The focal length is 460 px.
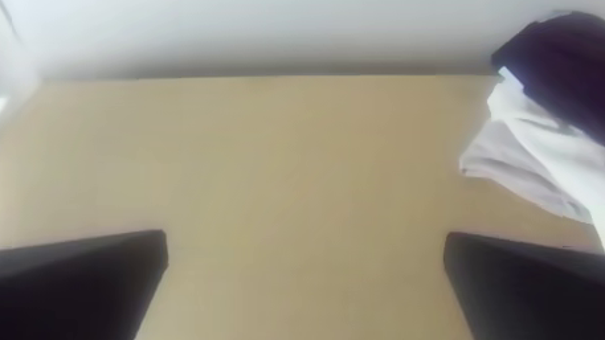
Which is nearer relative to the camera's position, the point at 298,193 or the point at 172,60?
the point at 298,193

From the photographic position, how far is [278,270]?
0.46m

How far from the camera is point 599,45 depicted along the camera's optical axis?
380 mm

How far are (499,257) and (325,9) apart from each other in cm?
77.7

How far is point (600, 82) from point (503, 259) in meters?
0.39

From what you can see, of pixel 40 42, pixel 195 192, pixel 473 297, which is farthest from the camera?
pixel 40 42

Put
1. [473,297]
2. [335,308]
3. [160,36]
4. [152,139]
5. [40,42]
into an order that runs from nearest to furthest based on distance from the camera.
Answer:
[473,297], [335,308], [152,139], [160,36], [40,42]

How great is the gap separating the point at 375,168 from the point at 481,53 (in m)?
0.39

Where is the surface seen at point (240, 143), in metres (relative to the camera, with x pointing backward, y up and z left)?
(-0.605, 0.035, 0.083)

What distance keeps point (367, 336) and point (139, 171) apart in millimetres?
397

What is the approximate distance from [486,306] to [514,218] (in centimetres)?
38.1

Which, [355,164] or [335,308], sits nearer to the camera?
[335,308]

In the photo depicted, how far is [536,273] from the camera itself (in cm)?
7.0

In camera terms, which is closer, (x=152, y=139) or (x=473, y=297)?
(x=473, y=297)

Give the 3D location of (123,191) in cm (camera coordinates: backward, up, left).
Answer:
(-60.3, -3.3, 24.9)

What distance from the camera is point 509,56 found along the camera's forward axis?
444 millimetres

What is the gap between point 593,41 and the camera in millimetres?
388

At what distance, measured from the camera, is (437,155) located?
503 millimetres

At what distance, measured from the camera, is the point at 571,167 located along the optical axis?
1.216 ft

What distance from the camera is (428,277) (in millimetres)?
414

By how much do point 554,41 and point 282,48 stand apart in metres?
0.59

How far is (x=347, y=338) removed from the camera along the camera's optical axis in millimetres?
396

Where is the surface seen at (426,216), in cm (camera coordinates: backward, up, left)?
(-45.8, -4.9, -12.8)
